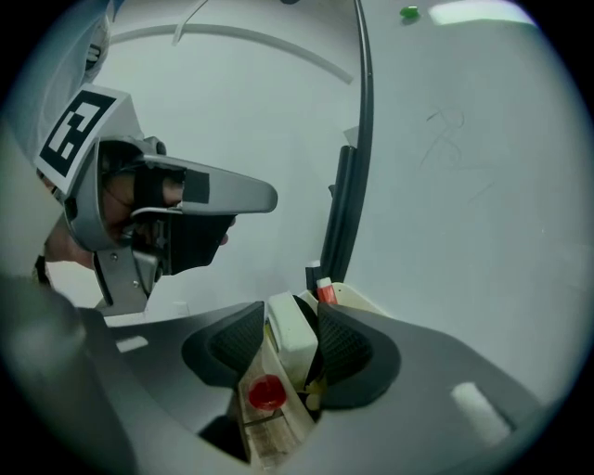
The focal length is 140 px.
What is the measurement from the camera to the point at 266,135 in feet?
2.016

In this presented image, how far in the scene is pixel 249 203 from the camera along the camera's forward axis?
3.86 inches

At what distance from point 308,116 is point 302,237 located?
0.727 meters

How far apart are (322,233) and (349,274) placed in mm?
745

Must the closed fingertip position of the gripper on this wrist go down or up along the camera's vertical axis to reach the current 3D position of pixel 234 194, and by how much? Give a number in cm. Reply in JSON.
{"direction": "up", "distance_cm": 8.2}

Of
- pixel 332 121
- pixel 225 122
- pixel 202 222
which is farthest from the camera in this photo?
pixel 332 121

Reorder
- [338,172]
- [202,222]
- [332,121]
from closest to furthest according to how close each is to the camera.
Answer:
[202,222] → [338,172] → [332,121]

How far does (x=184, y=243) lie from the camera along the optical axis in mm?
101

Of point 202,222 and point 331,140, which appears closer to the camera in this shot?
point 202,222

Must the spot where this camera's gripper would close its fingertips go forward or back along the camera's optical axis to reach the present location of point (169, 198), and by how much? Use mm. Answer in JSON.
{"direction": "back", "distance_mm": 38}

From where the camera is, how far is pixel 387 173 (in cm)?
11.7

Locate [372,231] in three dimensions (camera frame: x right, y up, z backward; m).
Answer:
(0.078, 0.005, -0.134)

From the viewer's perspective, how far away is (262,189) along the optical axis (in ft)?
0.344

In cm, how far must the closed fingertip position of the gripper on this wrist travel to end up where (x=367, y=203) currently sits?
12.4

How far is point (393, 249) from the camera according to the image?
0.115 m

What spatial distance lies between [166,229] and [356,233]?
0.179 metres

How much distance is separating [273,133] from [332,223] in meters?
0.711

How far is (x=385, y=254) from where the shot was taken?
4.78 inches

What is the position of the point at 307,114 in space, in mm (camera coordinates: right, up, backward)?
(62, 706, -660)

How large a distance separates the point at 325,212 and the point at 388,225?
76.1cm

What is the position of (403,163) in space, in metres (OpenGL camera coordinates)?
(0.097, 0.067, -0.102)

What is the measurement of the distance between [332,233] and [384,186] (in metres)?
0.076

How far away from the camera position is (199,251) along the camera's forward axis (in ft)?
0.370

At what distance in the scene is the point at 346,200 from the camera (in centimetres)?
15.4

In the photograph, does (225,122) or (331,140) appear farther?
(331,140)

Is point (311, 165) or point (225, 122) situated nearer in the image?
point (225, 122)

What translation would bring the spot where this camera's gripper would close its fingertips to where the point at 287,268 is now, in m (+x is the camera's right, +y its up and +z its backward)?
(-0.053, -0.145, -0.740)
